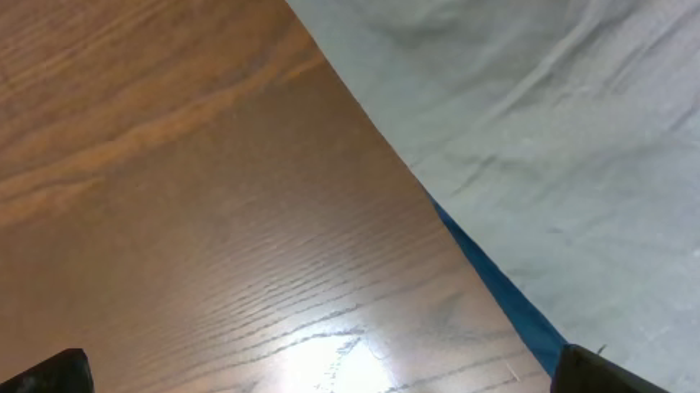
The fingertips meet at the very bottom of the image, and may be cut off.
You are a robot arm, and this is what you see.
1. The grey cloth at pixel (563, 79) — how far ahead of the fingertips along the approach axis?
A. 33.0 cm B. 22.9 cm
B
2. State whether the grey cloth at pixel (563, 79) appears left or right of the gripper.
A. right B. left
A
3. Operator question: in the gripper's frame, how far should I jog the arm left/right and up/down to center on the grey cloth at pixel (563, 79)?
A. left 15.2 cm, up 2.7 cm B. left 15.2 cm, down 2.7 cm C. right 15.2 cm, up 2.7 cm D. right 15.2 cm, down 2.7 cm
C
